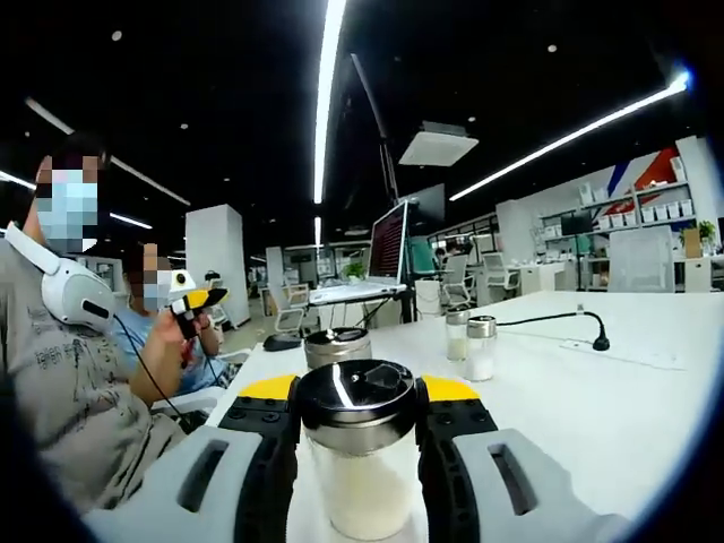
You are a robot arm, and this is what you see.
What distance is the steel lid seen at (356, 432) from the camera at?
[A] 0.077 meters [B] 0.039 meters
[A] 0.077 meters
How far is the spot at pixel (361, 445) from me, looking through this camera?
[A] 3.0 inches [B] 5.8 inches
[A] 3.0 inches
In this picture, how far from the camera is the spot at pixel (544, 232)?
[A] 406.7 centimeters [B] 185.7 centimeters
[A] 406.7 centimeters
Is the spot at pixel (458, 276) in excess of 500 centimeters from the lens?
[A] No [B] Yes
[A] No
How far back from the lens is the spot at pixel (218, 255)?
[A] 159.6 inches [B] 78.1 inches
[A] 159.6 inches
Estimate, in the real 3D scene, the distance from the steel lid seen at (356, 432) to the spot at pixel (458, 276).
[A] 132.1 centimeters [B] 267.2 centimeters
[B] 267.2 centimeters
